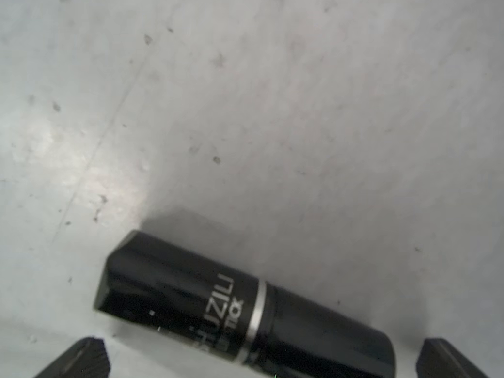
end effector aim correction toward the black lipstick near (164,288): left: 1.0in; up: 1.1in
